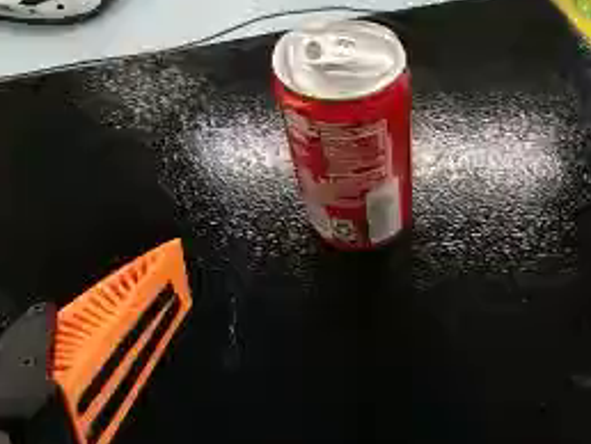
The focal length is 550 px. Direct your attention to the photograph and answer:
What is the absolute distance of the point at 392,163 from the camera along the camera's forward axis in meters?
0.243

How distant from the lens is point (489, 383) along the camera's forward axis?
238 millimetres

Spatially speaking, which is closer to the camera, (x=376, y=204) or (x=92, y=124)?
(x=376, y=204)

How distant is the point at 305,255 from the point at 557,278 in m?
0.127

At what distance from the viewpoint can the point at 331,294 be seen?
277 millimetres

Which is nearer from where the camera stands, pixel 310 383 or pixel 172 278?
pixel 172 278

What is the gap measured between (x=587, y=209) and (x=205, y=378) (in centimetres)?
20.8

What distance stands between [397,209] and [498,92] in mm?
135

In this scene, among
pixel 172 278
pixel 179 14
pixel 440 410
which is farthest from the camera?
pixel 179 14

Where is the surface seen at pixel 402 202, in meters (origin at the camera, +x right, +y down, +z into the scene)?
(0.053, -0.009, 0.270)

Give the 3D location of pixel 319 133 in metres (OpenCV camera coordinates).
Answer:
(0.010, -0.036, 0.224)

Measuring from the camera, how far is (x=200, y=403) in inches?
10.12

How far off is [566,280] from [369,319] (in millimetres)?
98

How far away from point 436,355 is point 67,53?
1.870 m

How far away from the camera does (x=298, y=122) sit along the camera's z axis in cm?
22.6

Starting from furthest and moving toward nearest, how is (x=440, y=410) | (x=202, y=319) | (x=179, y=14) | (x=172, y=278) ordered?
(x=179, y=14) > (x=202, y=319) > (x=440, y=410) > (x=172, y=278)

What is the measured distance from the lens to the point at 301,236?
0.983 feet

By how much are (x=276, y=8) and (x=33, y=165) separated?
167.8 centimetres

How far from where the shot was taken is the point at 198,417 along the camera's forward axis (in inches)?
10.00

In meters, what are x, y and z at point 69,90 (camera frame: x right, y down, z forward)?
(-0.155, -0.094, 0.407)

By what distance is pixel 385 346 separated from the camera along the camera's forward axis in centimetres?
25.6

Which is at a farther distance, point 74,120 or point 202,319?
point 74,120

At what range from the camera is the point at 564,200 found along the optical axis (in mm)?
284
